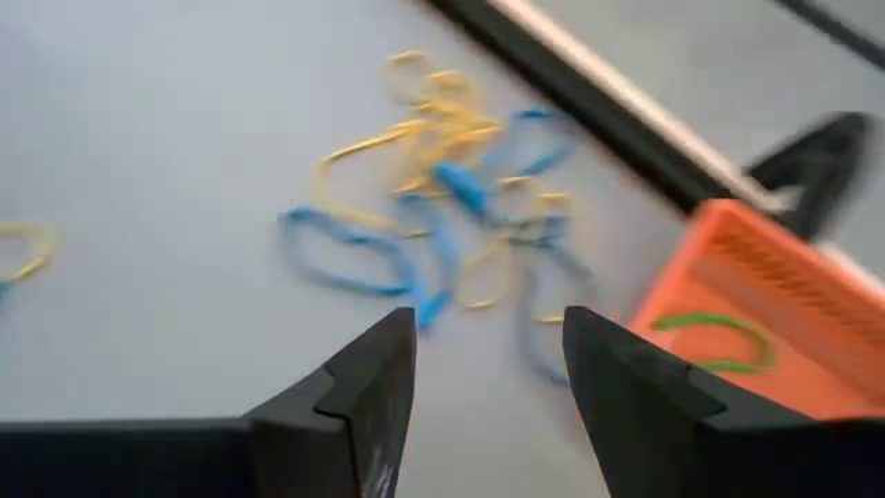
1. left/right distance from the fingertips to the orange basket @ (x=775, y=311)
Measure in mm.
right 155
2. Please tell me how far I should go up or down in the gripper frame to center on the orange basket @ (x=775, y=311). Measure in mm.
down 53
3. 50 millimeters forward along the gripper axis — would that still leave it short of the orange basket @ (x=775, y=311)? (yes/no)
yes
